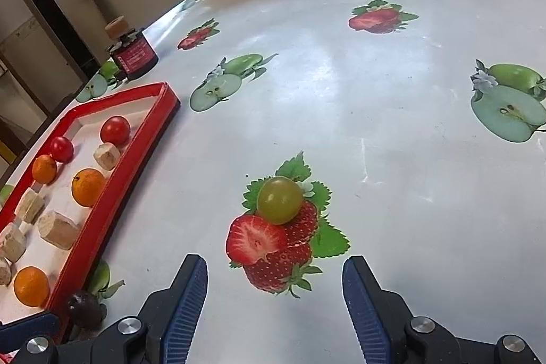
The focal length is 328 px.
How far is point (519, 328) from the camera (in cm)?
10.7
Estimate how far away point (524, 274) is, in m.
0.121
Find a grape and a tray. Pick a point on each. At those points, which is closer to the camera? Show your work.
Grape: at (278, 198), depth ≈ 18.2 cm
Tray: at (136, 164), depth ≈ 26.6 cm
Compare the depths: 18.2 < 26.6
Closer: grape
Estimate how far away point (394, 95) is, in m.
0.228
